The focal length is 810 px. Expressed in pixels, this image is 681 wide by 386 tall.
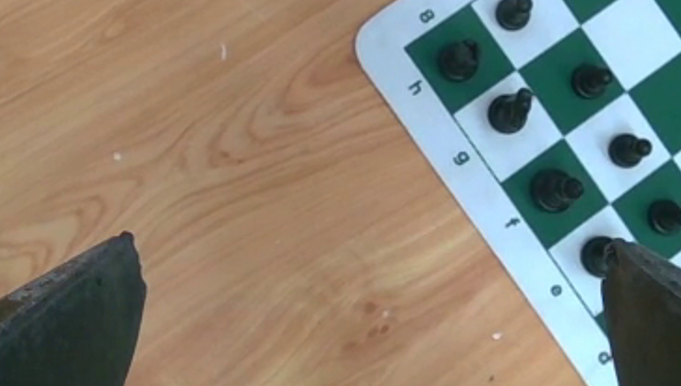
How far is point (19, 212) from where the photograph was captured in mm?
352

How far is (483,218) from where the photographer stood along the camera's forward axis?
0.361 meters

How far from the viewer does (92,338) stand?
12.6 centimetres

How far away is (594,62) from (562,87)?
19mm

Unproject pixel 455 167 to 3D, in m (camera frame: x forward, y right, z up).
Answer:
(0.361, 0.052, 0.012)

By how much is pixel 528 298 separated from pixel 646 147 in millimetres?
85

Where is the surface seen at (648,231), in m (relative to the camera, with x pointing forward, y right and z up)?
(0.365, 0.141, -0.017)

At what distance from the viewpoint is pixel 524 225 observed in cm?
36.2

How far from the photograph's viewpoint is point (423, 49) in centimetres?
36.1

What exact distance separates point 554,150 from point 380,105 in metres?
0.082

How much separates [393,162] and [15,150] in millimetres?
163

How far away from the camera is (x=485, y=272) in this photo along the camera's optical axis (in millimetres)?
362

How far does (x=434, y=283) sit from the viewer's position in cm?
36.0

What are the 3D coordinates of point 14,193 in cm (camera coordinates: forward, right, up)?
(35.2, -13.9, 0.0)

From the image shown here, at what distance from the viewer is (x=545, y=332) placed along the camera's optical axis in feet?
1.189

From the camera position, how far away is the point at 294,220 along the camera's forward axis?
358 mm

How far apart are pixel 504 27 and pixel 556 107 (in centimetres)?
4.4

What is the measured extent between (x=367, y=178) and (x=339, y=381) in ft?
0.292
